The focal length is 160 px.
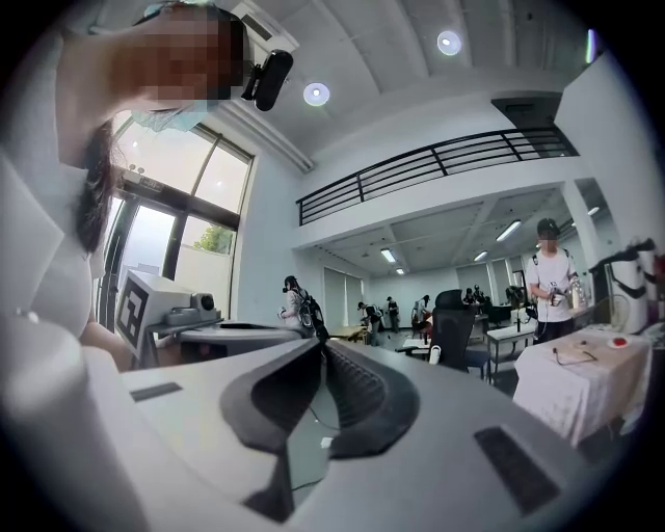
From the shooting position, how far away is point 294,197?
3537 millimetres

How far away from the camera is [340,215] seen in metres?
2.72

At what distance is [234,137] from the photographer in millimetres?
2351

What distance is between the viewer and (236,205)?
2.55m

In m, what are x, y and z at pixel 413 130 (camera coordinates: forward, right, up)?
(2.330, 1.699, 2.709)

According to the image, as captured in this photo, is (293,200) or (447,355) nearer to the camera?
(447,355)

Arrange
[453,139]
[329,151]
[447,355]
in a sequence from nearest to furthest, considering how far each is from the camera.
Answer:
[447,355]
[453,139]
[329,151]

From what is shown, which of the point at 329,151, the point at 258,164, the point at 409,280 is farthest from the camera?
the point at 409,280

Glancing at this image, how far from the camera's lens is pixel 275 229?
2964mm

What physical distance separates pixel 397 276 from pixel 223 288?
522.1cm

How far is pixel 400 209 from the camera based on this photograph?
2143mm

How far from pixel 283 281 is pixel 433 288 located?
4.82 m

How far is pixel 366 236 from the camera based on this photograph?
10.863 ft

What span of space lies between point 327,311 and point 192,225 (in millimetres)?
3677

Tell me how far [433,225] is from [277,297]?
11.118ft

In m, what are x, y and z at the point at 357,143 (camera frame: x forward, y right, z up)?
(2.981, 0.676, 2.743)

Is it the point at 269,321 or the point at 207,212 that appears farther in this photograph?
the point at 269,321

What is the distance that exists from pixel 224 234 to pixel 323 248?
2383 mm

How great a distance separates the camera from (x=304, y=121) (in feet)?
8.65

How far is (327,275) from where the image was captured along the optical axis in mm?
4542

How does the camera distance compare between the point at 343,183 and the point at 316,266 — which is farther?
the point at 316,266

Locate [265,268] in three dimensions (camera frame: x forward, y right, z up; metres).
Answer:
(2.656, -1.094, -0.045)

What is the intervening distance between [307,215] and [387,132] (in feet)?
8.37
